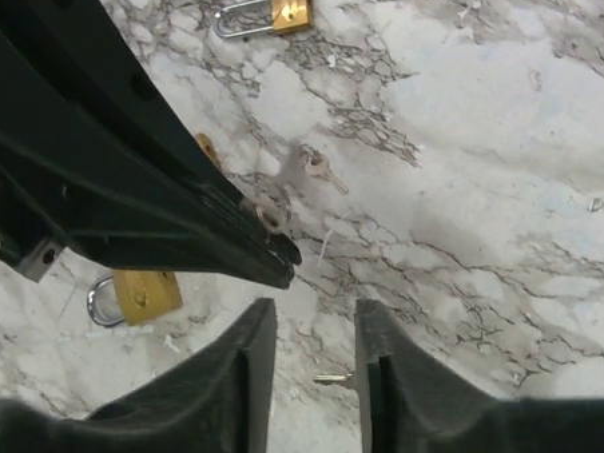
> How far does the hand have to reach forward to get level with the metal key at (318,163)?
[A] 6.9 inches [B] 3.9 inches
[A]
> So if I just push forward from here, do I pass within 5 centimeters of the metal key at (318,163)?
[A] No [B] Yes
[A]
